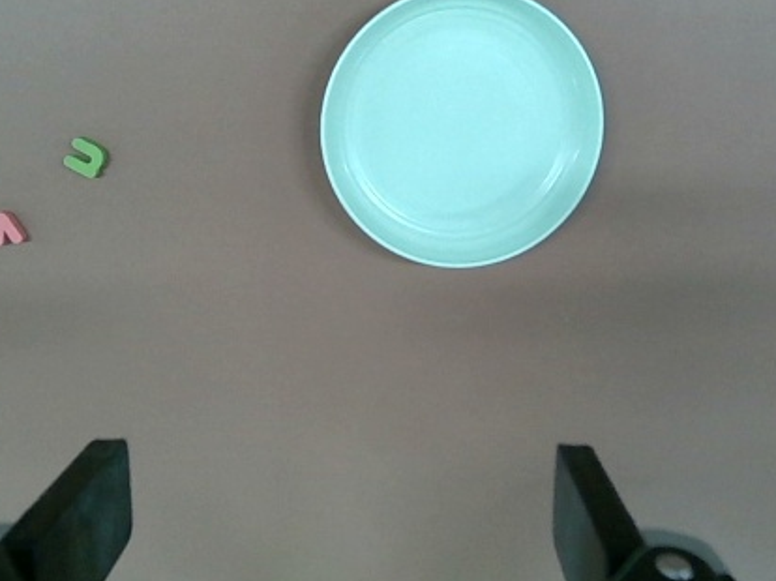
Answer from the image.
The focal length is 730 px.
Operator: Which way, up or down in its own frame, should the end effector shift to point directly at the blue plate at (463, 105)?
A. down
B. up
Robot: B
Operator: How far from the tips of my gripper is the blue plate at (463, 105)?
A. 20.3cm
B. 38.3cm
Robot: B
